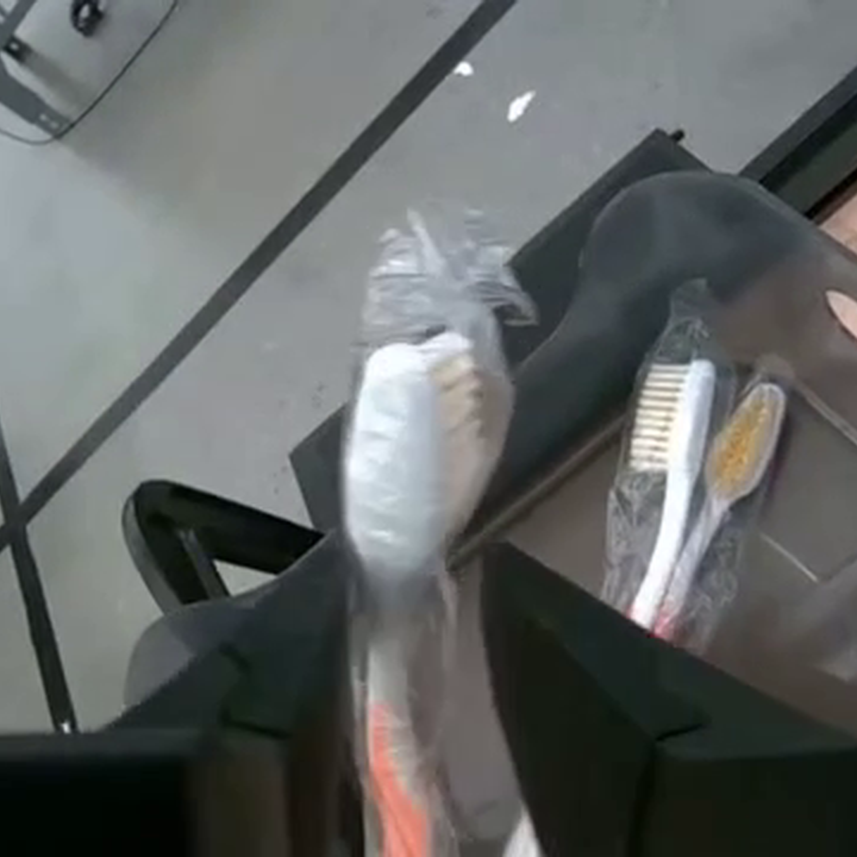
How far are you from the toothbrush located at (667, 443)? Measure from the fingertips. Use centimetres. Reply in plain English.
Answer:
I estimate 10.9 cm.
